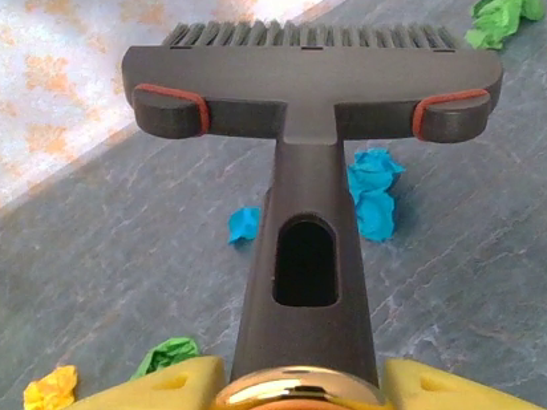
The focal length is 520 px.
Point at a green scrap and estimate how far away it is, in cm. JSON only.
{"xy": [178, 348], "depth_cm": 33.0}
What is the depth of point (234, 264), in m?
0.38
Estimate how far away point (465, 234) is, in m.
0.29
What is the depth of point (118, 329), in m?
0.41
